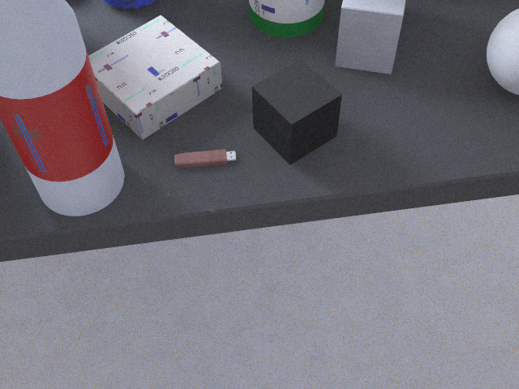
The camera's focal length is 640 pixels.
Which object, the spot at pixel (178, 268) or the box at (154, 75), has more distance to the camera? The spot at pixel (178, 268)
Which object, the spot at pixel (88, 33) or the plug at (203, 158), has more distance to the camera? The spot at pixel (88, 33)
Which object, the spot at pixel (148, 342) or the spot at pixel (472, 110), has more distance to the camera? The spot at pixel (148, 342)
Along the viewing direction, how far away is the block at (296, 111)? ~433 millimetres
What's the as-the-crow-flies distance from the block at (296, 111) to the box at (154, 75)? ~116 millimetres
